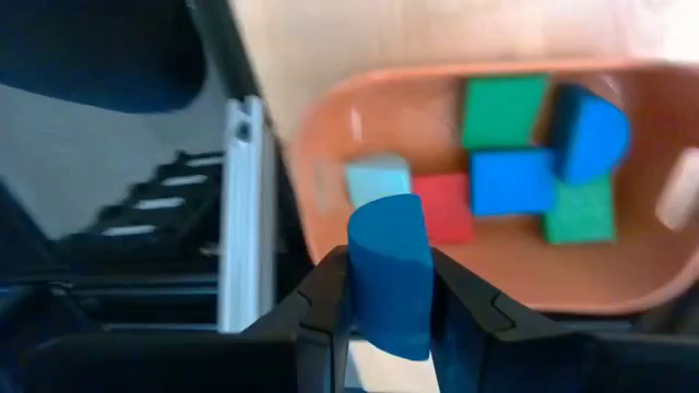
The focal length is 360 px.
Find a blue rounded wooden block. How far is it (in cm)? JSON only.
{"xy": [387, 230], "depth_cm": 9.1}
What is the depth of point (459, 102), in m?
0.174
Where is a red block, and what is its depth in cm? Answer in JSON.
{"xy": [440, 189], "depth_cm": 18.1}
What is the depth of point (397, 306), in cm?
8.4
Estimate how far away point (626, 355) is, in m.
0.036
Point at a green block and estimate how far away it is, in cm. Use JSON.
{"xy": [504, 98], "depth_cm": 14.8}
